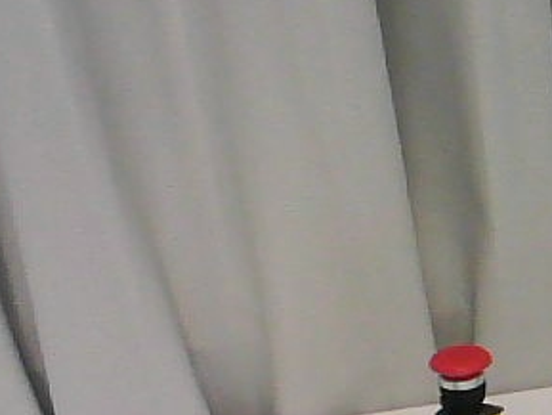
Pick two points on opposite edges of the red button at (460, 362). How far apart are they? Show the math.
Actual size: about 3.7 cm
Opposite edges: (430, 362), (491, 362)
Size in pixels = 491 - 430 = 61 px
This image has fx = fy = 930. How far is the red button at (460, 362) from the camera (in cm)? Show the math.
Distance = focal length * actual size / size in pixels = 930 * 3.7 / 61 = 56.4 cm
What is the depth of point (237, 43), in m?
0.585
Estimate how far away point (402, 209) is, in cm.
62.8
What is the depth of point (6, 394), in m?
0.658
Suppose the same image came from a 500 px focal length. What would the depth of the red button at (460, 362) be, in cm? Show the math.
Distance = focal length * actual size / size in pixels = 500 * 3.7 / 61 = 30.3 cm
